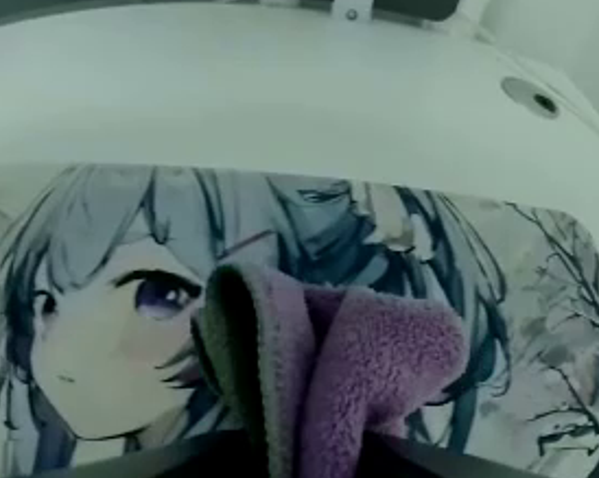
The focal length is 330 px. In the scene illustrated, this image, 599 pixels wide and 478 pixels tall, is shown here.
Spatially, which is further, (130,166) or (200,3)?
(200,3)

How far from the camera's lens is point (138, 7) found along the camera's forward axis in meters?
0.33

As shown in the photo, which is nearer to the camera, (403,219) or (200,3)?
(403,219)

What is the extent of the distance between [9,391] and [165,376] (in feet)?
0.23

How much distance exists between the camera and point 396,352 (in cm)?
8.9

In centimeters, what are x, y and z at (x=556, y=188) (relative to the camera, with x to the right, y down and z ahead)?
(18.6, -4.0, 20.4)

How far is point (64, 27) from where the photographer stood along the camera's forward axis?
0.982ft

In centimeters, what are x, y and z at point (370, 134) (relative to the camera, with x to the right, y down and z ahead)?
(4.6, -6.9, 21.0)

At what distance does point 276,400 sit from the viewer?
7.8cm

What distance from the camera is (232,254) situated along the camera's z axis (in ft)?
0.49

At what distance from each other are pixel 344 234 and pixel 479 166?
0.388ft

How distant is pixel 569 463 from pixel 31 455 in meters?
0.23

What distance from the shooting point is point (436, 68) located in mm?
283

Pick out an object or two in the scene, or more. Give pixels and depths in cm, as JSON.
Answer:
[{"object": "folded purple cloth", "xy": [326, 378], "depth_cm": 8.3}]

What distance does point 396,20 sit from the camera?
1.114 feet

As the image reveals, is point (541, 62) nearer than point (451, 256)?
No

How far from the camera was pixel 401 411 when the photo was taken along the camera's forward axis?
0.284ft

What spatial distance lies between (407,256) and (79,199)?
174 mm
